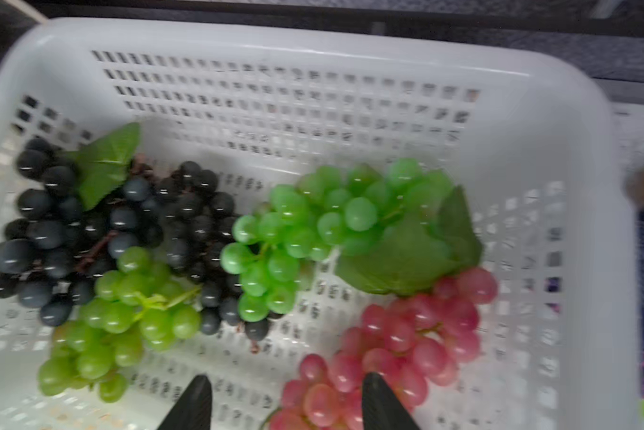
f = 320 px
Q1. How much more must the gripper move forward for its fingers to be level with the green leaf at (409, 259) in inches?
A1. 3

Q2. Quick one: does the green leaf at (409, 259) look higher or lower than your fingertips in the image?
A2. higher

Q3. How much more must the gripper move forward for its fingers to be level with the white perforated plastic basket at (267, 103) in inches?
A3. 7

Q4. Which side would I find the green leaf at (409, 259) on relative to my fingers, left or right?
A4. right

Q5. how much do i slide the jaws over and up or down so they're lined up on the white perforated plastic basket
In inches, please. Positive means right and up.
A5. (+0, +2)

